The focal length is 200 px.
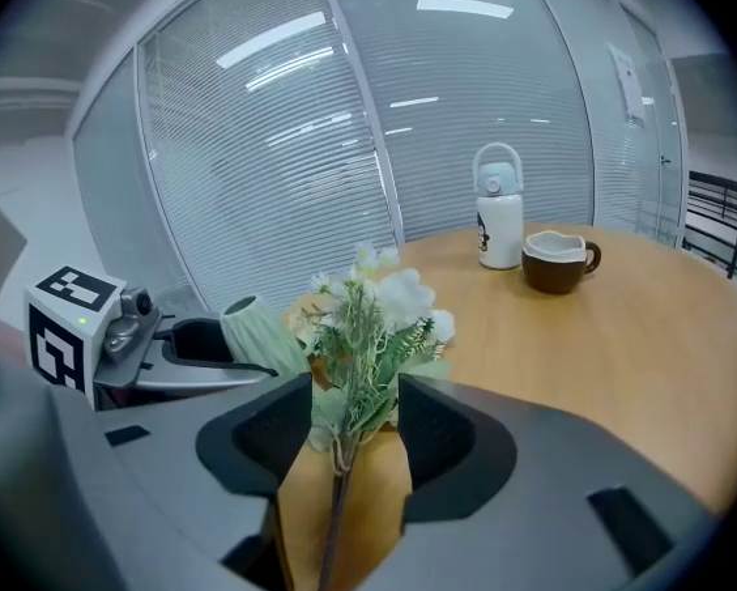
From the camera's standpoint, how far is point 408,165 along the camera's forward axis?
618mm

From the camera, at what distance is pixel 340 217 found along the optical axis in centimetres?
72.1

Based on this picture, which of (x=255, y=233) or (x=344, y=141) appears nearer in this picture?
(x=344, y=141)

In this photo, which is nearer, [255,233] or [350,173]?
[350,173]

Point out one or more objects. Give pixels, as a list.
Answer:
- stem (333, 513)
- flowers (378, 302)

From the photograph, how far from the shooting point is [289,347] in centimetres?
14.5

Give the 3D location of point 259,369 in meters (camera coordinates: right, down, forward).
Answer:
(-0.076, 0.054, 0.124)

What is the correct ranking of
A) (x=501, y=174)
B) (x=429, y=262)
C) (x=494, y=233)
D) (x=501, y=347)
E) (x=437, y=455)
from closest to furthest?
(x=437, y=455) → (x=501, y=347) → (x=501, y=174) → (x=494, y=233) → (x=429, y=262)

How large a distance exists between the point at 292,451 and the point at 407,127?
0.834m

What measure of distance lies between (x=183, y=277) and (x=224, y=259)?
35.7 centimetres

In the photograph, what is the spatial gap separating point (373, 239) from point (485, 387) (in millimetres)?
687

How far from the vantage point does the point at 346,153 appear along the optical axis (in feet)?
1.991

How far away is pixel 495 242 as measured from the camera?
1.018ft

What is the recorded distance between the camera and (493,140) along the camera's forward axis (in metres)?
0.552

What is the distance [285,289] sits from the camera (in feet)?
2.837

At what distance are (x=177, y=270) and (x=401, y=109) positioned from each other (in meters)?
1.333

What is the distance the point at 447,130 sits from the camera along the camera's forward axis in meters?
0.547

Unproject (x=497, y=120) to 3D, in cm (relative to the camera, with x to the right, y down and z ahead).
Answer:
(50.1, -64.0, 51.1)
